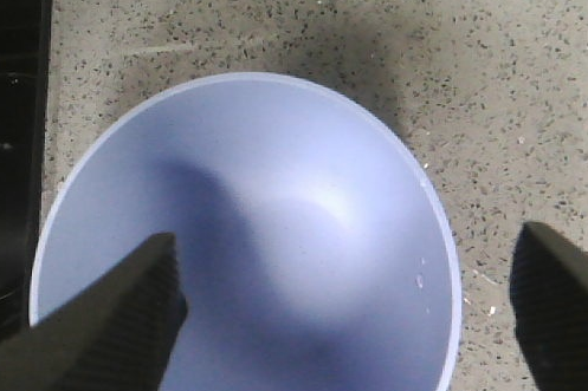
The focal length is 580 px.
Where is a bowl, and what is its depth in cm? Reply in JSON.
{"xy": [305, 219], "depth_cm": 25.7}
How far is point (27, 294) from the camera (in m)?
0.28
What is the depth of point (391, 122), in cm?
26.9
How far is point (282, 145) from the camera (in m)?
0.25
